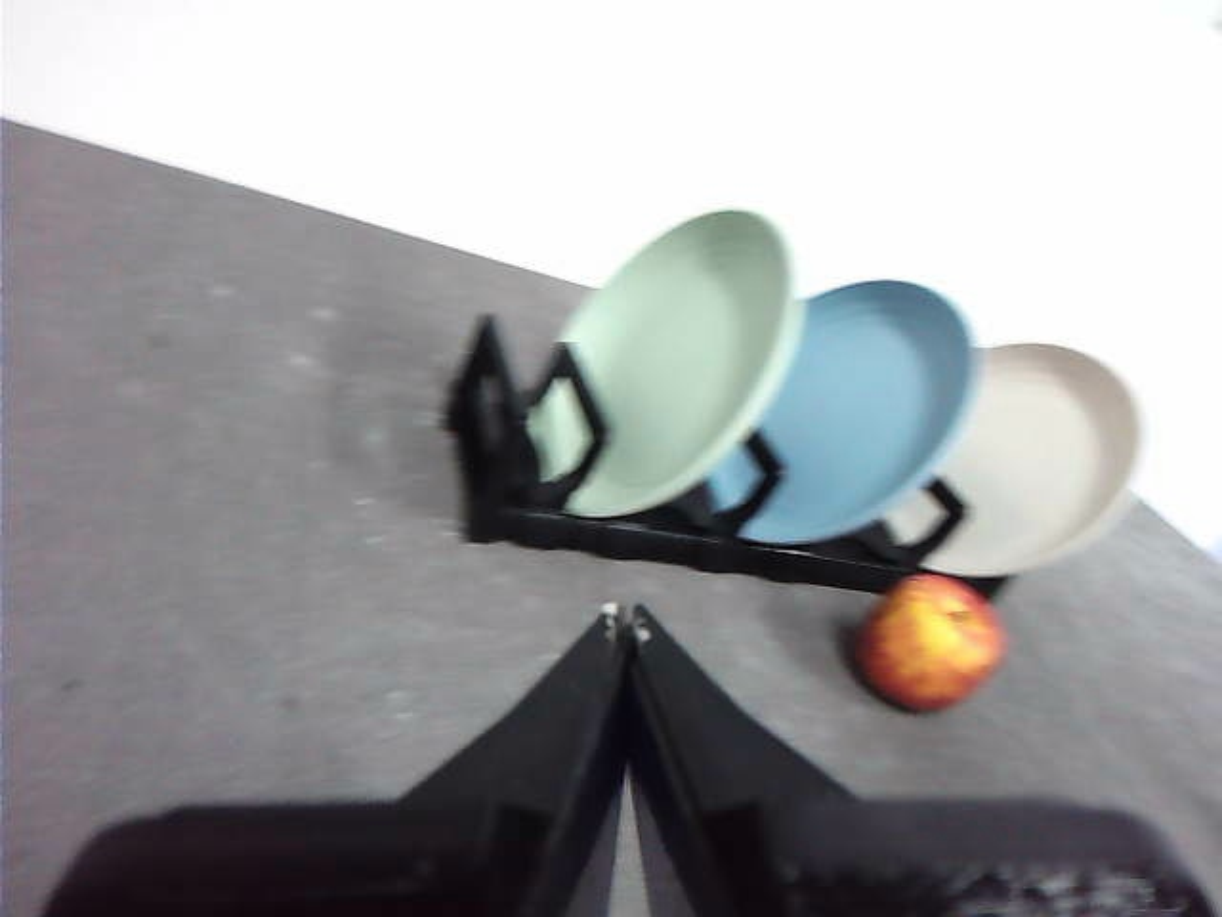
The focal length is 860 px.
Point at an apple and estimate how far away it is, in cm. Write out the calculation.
Location: (930, 640)
Edges: (880, 693), (979, 594)
Apparent size = sqrt((979 - 880)^2 + (693 - 594)^2) = 140 px
Real size ≈ 8.0 cm
Distance = focal length * real size / apparent size = 860 * 8.0 / 140 = 49.1 cm
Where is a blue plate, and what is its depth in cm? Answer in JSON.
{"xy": [863, 419], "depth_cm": 55.0}
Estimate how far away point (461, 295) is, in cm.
71.0
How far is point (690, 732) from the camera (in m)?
0.09
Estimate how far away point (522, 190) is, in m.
0.78
